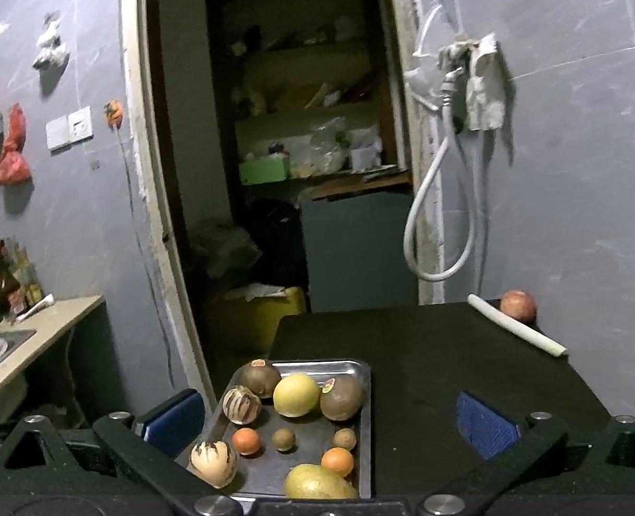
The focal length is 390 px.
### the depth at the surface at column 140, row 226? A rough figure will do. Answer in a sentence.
The surface at column 140, row 226 lies at roughly 102 cm from the camera.

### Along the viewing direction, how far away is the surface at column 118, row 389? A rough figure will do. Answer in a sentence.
In this image, the depth of the surface at column 118, row 389 is roughly 118 cm.

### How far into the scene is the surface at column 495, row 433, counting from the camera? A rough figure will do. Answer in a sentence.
The surface at column 495, row 433 is at a depth of 10 cm.

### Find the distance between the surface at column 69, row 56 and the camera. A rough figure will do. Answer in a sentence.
The estimated depth of the surface at column 69, row 56 from the camera is 88 cm.

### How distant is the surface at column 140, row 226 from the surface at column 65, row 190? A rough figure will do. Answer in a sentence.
A straight line from the surface at column 65, row 190 to the surface at column 140, row 226 would be 30 cm long.

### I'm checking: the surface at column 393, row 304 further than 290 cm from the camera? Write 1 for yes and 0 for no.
0

